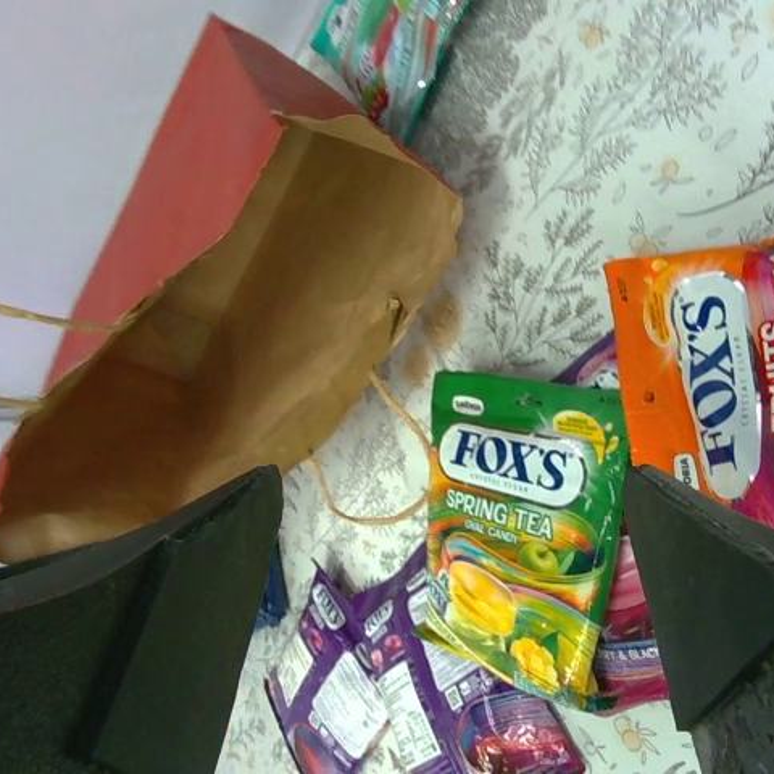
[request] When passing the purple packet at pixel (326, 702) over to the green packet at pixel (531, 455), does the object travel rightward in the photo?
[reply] Yes.
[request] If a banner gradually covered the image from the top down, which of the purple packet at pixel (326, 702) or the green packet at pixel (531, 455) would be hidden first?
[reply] The green packet.
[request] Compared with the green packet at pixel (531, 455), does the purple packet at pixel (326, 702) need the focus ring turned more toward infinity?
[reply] Yes.
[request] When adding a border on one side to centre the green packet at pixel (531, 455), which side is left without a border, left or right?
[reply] Left.
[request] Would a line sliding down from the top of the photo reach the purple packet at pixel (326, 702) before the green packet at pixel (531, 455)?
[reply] No.
